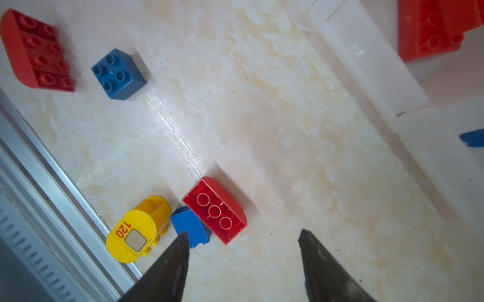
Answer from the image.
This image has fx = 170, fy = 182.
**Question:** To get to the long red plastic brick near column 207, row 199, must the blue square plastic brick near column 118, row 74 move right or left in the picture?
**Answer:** Right.

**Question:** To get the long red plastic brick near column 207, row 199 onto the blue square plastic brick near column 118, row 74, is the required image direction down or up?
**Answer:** Up.

